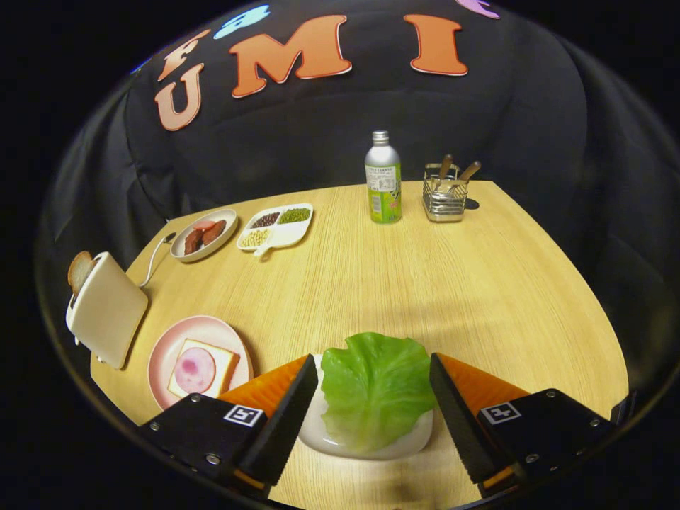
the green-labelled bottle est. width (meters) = 0.060
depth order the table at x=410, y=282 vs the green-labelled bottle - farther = green-labelled bottle
